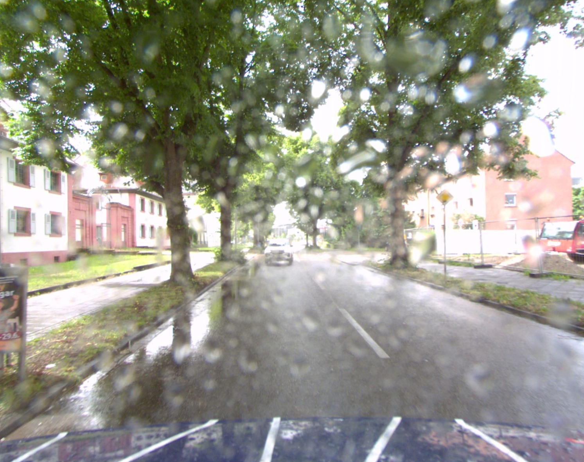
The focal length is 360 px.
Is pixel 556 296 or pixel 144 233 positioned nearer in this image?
pixel 556 296

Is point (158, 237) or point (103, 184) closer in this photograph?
point (103, 184)

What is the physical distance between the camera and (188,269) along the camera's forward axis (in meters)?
10.7

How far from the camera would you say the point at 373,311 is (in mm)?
8031

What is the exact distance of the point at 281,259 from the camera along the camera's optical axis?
2064cm

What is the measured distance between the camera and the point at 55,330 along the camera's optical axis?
6204mm

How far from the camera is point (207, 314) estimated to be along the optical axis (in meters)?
7.83

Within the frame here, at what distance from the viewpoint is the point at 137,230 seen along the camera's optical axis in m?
37.7

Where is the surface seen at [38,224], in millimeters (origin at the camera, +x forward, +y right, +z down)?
(22059, -16240, -401)

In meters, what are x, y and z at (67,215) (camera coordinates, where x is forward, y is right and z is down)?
(25.21, -16.36, -1.11)

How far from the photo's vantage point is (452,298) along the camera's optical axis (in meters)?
10.1

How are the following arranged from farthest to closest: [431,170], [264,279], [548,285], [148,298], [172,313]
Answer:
[431,170], [264,279], [548,285], [148,298], [172,313]

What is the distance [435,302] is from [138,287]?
8997 mm

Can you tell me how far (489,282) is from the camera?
1240cm

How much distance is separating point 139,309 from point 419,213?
53.8 m

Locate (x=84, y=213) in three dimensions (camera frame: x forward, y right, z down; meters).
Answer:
(28.10, -16.87, -1.42)

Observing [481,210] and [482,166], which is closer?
[482,166]

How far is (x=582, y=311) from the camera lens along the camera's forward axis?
24.7 ft

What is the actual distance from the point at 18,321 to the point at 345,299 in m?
7.43

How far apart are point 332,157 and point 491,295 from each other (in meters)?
14.8

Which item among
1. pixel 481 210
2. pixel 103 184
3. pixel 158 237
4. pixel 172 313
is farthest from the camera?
pixel 158 237

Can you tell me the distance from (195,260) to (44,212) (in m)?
10.3

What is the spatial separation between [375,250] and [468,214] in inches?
411
